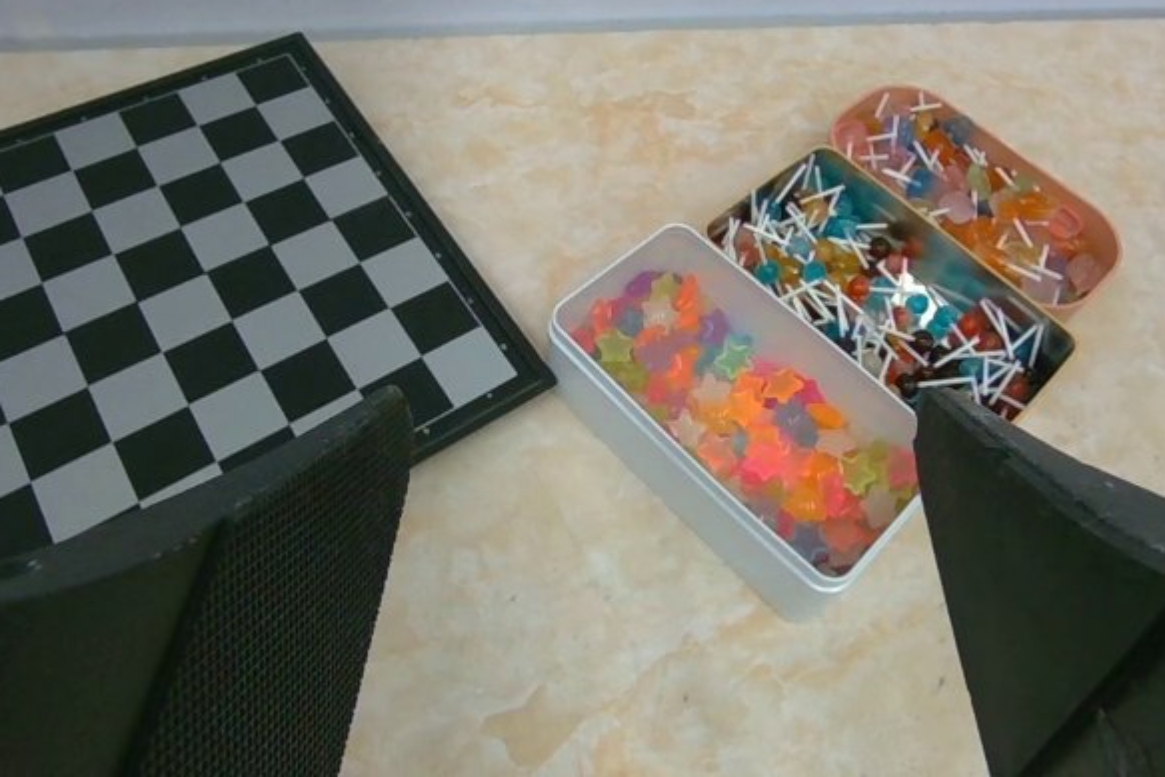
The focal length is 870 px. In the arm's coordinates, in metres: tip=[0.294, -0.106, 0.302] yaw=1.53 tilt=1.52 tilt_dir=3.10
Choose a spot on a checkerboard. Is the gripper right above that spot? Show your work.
Checkerboard: at (116, 288)
Where the gripper would land: (590, 736)
Offset right in the picture ≈ -0.261 m
Offset up in the picture ≈ 0.201 m
Picture right, in the arm's axes = (cos(yaw), sin(yaw)) = (cos(1.53), sin(1.53)) = (0.041, 0.999)
Picture up, in the arm's axes = (-sin(yaw), cos(yaw)) = (-0.999, 0.041)
Move = offset right × picture right + offset up × picture up = -0.261 × (0.041, 0.999) + 0.201 × (-0.999, 0.041) = (-0.211, -0.252) m
Goal = tip + move = (0.294, -0.106) + (-0.211, -0.252) = (0.083, -0.358) m
Length of the move = √((-0.211)² + (-0.252)²) = 0.329 m
Lined up (within 0.02 m)? 0.329 ≥ 0.02, so no
